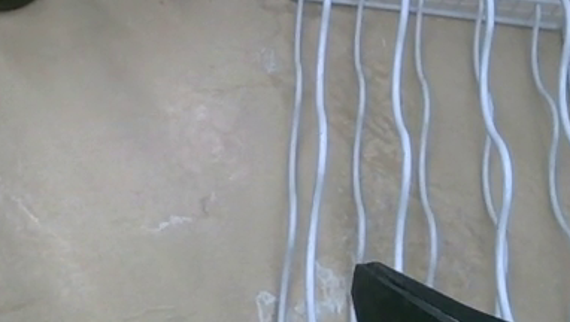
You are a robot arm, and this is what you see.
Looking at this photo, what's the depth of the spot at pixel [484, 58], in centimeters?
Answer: Its depth is about 41.7 cm.
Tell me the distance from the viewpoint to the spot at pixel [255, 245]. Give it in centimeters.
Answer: Maybe 39.2 cm.
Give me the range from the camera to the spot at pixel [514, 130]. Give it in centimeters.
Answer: The spot at pixel [514, 130] sits about 45.1 cm away.
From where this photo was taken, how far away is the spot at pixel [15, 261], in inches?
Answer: Approximately 14.4 in.
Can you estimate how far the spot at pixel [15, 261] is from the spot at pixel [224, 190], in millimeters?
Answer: Best guess: 132 mm.
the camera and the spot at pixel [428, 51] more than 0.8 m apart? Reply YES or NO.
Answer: NO
